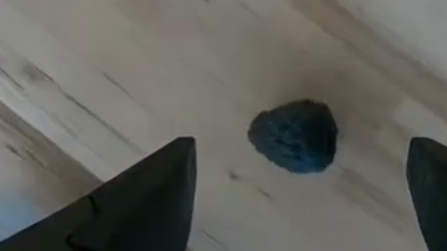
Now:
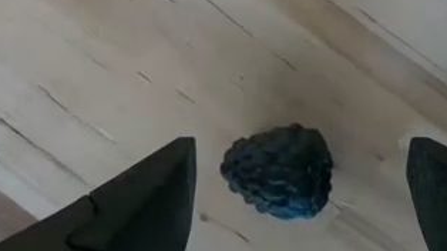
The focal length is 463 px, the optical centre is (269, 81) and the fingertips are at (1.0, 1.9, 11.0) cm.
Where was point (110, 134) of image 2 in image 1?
[156, 110]
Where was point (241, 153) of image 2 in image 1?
[263, 122]
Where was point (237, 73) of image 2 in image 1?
[260, 59]
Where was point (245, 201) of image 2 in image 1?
[268, 159]
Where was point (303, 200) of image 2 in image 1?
[314, 158]
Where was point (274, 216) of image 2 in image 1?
[290, 170]
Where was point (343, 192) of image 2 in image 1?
[346, 154]
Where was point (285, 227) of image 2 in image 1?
[299, 181]
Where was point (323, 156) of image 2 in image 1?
[330, 125]
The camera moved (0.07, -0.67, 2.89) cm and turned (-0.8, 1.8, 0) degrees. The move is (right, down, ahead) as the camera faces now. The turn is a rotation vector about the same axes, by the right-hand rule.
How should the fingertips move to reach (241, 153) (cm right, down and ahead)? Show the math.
Match in image 1: (263, 122)
Lens distortion: small
Corrected for the turn = (263, 122) rotated by (0.8, -1.8, 0) degrees = (248, 116)
Shift in y = 116 - 153 = -37 px
Pixels from centre = 116 - 81 = 35 px
Depth = (focal length * move down - pixels from centre * move ahead) / shift = (463 * (-0.67) - 35 * 2.89) / (-37) = (-310.21 - 101.15) / (-37) = -411.36 / (-37) = 11.1 cm
Right of the camera = (x - centre x) * depth / focal length = (241 - 269) * 11.1 / 463 = -0.7 cm
Down from the camera = (y - centre y) * depth / focal length = (153 - 81) * 11.1 / 463 = 1.7 cm
Offset = (right, down, depth) - fingertips = (-0.7, 1.7, 11.1) - (1.0, 1.9, 11.0) = (-1.7, -0.2, 0.1) cm
Between the fingers? yes
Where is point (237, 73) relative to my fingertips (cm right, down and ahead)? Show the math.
Match in image 1: (260, 59)
Lens distortion: small
Corrected for the turn = (260, 59) rotated by (0.8, -1.8, 0) degrees = (245, 52)
Shift in y = 52 - 73 = -21 px
Pixels from centre = 52 - 81 = -29 px
Depth = (focal length * move down - pixels from centre * move ahead) / shift = (463 * (-0.67) - (-29) * 2.89) / (-21) = (-310.21 - (-83.81)) / (-21) = -226.4 / (-21) = 10.8 cm
Right of the camera = (x - centre x) * depth / focal length = (237 - 269) * 10.8 / 463 = -0.7 cm
Down from the camera = (y - centre y) * depth / focal length = (73 - 81) * 10.8 / 463 = -0.2 cm
Offset = (right, down, depth) - fingertips = (-0.7, -0.2, 10.8) - (1.0, 1.9, 11.0) = (-1.7, -2.1, -0.2) cm
Between the fingers? no
